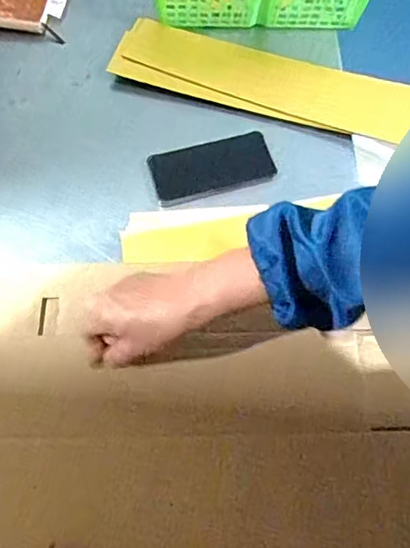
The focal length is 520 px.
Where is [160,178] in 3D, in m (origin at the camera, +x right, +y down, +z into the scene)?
(-0.057, -0.124, 0.660)

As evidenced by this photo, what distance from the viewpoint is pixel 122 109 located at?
2.334 ft

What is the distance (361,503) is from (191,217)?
13.92 inches

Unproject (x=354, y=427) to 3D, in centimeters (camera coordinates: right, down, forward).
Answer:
(13.3, 13.5, 48.3)

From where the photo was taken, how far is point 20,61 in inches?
28.71

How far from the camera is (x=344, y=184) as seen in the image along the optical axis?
0.67 meters

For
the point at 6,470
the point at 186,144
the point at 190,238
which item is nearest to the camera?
the point at 6,470

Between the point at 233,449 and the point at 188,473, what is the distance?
45 millimetres

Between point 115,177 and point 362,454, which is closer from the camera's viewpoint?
point 362,454

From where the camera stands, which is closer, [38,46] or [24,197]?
[24,197]

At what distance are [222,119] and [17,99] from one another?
0.30 m

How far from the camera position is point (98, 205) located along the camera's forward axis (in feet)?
2.18

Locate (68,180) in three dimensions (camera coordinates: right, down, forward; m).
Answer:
(-0.183, -0.126, 0.681)

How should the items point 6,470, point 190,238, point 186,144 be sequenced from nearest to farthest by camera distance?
point 6,470 → point 190,238 → point 186,144

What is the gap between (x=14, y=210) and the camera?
0.66 m

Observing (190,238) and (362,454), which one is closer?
(362,454)

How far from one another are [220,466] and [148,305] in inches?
6.64

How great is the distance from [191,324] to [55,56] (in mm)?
519

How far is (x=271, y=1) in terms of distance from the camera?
721mm

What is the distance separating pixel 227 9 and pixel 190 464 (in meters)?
0.61

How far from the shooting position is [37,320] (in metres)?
0.51

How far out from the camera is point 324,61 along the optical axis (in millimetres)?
827

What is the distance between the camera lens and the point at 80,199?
669 millimetres
